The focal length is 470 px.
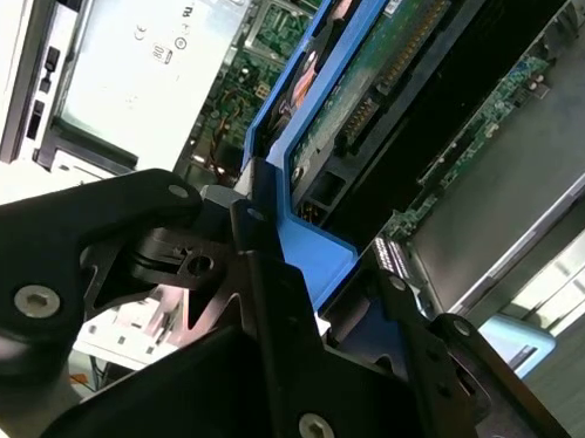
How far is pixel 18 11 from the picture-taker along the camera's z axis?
239 millimetres

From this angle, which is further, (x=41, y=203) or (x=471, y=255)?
(x=471, y=255)

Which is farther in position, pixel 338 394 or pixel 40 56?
pixel 40 56

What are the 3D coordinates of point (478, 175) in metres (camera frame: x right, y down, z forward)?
(0.171, -0.040, 0.438)

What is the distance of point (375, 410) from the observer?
0.266ft

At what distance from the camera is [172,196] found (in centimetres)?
10.4

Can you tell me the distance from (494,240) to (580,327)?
1.709 m

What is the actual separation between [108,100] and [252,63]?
0.162 m

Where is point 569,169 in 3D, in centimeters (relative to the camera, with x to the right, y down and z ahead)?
(18.6, -3.3, 32.3)

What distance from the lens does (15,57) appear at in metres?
0.250

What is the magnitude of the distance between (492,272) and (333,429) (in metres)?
0.307

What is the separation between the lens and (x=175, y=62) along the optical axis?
0.879ft

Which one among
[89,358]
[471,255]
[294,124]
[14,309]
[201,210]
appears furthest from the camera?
[89,358]

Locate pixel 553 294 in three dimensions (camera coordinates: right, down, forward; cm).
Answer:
(31.6, 9.2, 57.5)

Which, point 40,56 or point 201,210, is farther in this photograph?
point 40,56

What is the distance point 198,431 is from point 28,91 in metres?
0.264

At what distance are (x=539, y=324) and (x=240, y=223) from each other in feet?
1.976

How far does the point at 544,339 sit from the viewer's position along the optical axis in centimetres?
57.4

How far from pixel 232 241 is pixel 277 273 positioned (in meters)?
0.017

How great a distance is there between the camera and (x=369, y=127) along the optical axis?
0.415 ft

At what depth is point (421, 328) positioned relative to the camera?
104mm

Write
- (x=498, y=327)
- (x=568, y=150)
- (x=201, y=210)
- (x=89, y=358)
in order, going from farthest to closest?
(x=89, y=358), (x=498, y=327), (x=568, y=150), (x=201, y=210)

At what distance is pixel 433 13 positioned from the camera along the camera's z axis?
0.116m
